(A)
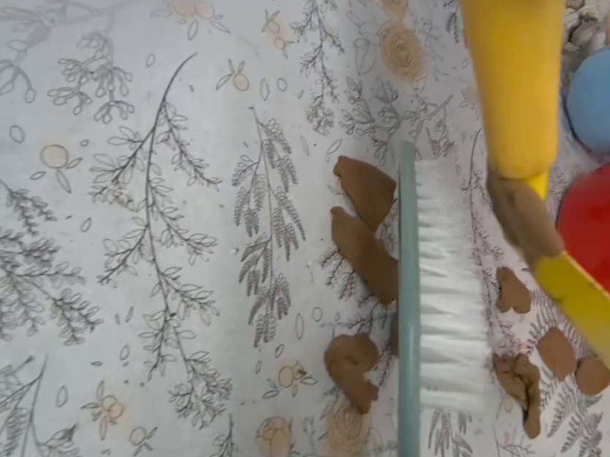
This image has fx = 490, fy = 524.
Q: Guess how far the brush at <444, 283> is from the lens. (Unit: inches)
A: From the lens, the brush at <444, 283> is about 4.4 in away.
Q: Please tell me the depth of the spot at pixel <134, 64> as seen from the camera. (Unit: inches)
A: The spot at pixel <134, 64> has a depth from the camera of 9.5 in.
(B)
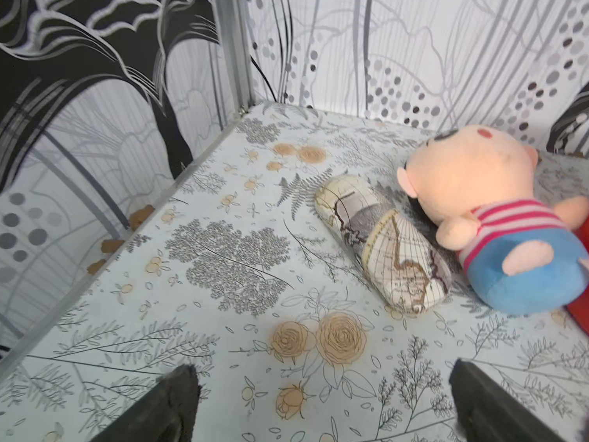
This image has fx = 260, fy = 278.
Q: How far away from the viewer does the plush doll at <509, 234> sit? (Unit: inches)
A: Seen from the camera, the plush doll at <509, 234> lies at a depth of 7.1 in.
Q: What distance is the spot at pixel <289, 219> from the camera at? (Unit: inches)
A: The camera is separated from the spot at pixel <289, 219> by 11.4 in.
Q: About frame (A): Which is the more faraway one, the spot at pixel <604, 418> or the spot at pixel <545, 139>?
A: Seen from the camera, of the spot at pixel <604, 418> and the spot at pixel <545, 139> the further one is the spot at pixel <604, 418>.
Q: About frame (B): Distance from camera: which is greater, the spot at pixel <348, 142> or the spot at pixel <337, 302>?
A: Between the spot at pixel <348, 142> and the spot at pixel <337, 302>, the greater distance from the camera belongs to the spot at pixel <348, 142>.
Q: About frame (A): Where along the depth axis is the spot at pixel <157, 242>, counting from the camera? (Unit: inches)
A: The estimated depth of the spot at pixel <157, 242> from the camera is 9.0 in.
